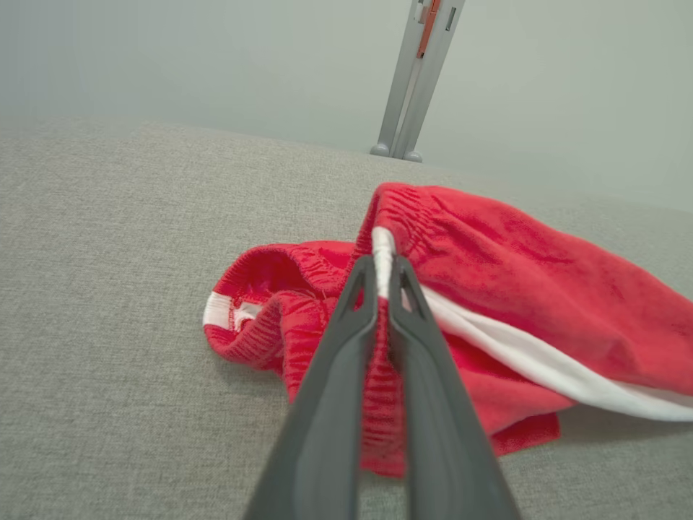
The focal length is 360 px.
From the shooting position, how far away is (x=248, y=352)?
16.6 centimetres

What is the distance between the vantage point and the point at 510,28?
1.851 ft

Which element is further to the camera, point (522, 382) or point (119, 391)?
point (119, 391)

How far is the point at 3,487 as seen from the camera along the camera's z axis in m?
0.14

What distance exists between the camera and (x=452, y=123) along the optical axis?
0.68 meters

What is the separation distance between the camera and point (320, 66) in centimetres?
60.6

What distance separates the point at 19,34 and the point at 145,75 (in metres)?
0.19

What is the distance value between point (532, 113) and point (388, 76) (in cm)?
30.3

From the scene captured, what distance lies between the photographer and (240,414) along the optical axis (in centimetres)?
17.1

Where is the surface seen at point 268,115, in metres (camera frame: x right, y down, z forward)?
(-0.144, -0.272, 0.658)

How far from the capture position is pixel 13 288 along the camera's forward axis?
19.7cm

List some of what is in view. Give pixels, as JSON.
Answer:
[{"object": "garment", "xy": [559, 289]}]

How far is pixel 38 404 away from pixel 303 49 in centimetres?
60.1

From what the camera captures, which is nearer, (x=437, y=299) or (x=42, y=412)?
(x=437, y=299)

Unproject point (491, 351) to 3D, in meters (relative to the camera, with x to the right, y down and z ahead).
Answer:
(0.054, 0.034, 0.127)

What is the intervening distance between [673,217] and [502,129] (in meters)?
0.35

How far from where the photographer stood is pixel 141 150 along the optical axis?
1.037ft

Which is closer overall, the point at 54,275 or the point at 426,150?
the point at 54,275
